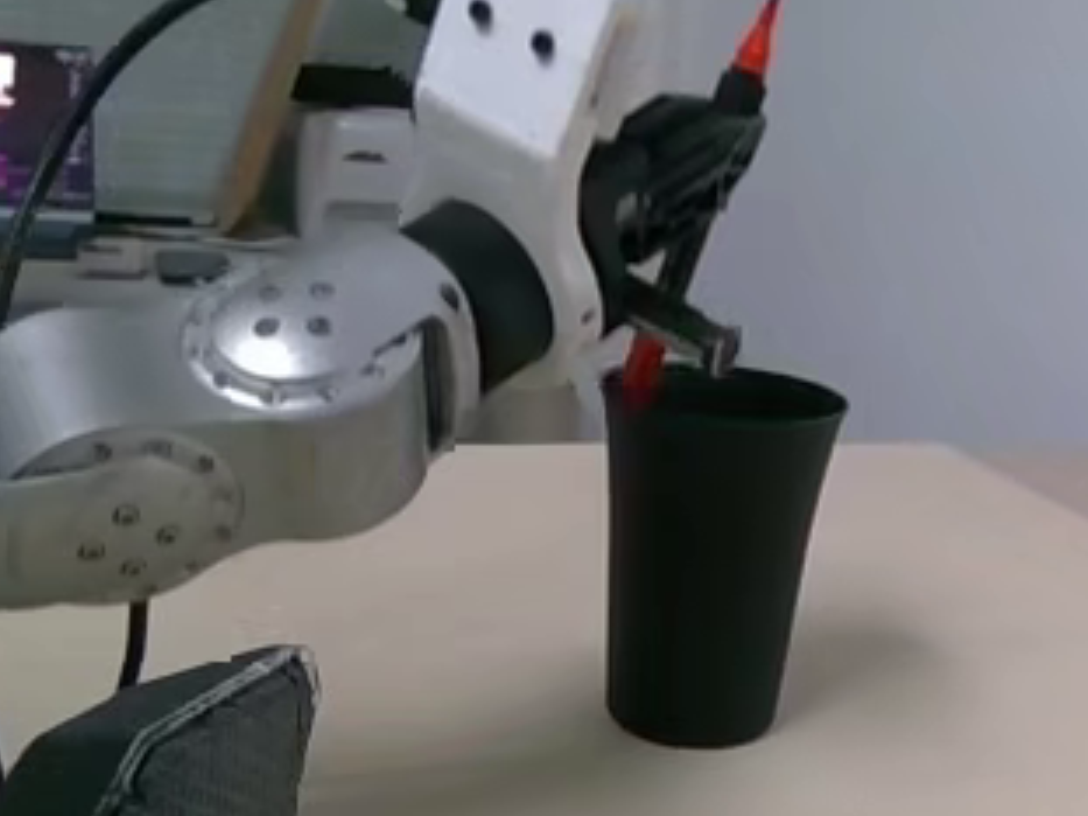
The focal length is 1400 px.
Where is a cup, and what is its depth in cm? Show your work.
Pixel: (722, 548)
Endpoints: (611, 534), (799, 577)
Span in pixels = √((799 − 611)² + (577 − 534)²) = 193 px
Real span ≈ 6.1 cm
Depth = focal length × real span / span in pixels = 1400 × 6.1 / 193 = 44.2 cm
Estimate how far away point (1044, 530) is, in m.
0.733
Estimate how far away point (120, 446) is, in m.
0.291
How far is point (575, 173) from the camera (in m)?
0.336
